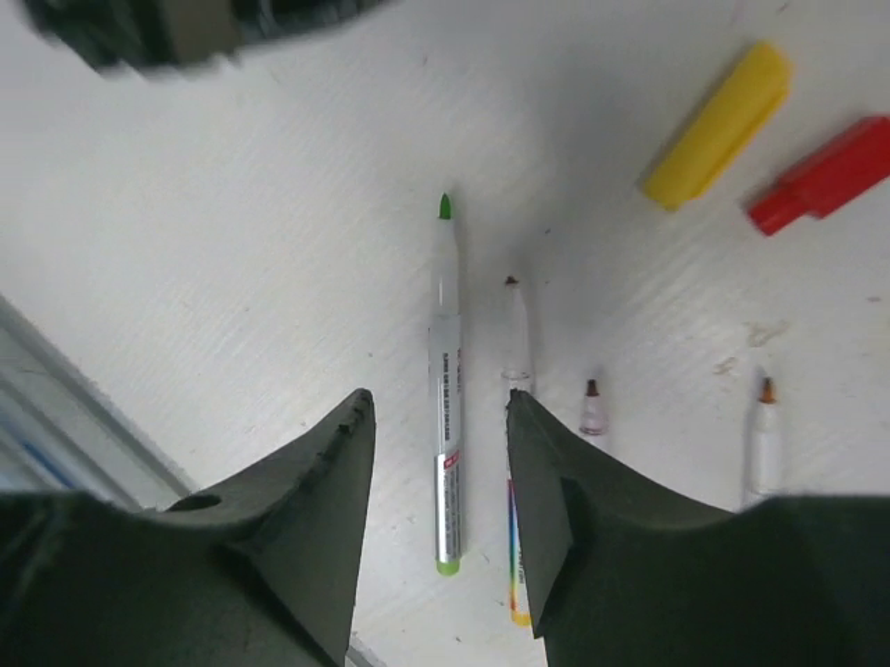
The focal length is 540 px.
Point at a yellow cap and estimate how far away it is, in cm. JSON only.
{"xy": [753, 93], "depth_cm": 12.7}
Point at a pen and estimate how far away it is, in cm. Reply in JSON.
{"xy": [447, 392], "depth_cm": 18.1}
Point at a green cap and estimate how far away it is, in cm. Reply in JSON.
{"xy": [447, 569], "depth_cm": 19.9}
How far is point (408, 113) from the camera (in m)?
0.156
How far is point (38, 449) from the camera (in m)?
0.245
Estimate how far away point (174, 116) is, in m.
0.174
